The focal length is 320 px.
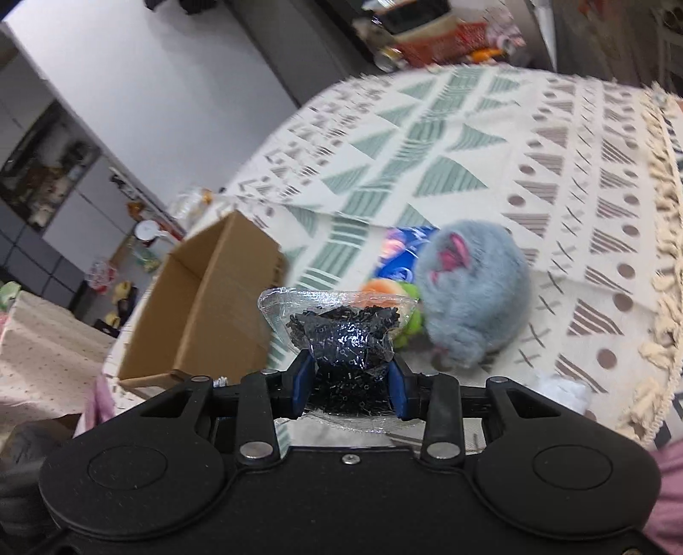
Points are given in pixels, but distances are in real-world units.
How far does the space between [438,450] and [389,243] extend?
0.236 m

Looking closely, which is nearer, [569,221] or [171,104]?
[569,221]

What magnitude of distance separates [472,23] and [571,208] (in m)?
0.538

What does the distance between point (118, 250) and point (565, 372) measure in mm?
2811

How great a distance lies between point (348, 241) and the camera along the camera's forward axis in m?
0.351

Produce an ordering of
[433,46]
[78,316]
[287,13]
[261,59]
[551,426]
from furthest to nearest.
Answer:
[78,316] → [261,59] → [287,13] → [433,46] → [551,426]

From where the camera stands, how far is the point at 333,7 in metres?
0.589

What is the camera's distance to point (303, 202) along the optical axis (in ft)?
1.486

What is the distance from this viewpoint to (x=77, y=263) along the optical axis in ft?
6.037

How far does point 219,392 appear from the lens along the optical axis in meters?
0.087

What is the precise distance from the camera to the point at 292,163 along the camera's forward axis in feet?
1.778

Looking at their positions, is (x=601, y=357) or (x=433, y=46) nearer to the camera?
(x=601, y=357)

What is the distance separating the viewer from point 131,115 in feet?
3.345

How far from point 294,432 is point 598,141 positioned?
442 mm

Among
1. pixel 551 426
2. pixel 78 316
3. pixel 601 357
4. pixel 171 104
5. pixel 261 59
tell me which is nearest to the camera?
pixel 551 426

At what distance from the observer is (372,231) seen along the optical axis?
1.091 ft

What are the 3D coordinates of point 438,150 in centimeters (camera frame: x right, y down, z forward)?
(10.9, -16.2, 36.4)

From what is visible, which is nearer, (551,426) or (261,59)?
(551,426)

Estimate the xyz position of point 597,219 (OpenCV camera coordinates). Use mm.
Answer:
(228, -57, 225)

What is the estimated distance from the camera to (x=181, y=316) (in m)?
0.385

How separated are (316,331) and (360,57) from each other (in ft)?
2.815

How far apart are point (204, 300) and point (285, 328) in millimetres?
145

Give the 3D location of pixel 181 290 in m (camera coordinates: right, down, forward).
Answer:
(-0.233, 0.014, 0.395)
